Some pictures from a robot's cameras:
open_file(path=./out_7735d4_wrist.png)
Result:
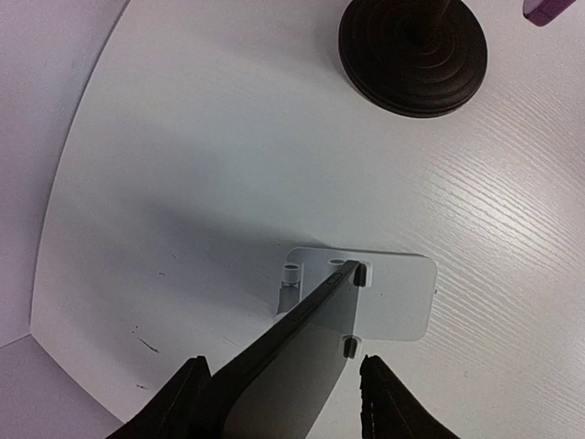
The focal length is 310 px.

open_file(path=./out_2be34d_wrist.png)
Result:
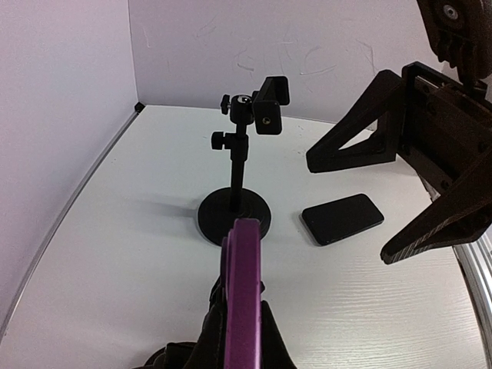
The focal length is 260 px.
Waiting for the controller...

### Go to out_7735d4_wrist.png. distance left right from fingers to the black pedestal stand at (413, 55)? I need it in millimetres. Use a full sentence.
Lining my fingers up with the black pedestal stand at (413, 55) takes a sideways move of 89 millimetres to the right.

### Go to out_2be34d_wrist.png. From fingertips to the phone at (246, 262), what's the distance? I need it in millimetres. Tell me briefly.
Distance from the fingertips to the phone at (246, 262): 44 millimetres.

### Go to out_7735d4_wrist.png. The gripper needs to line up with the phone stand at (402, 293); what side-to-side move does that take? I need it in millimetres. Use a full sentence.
Seen from the wrist camera, the phone stand at (402, 293) is offset from the fingertips by 84 millimetres to the right.

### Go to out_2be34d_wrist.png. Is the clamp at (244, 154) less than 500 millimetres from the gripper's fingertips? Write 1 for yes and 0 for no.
1

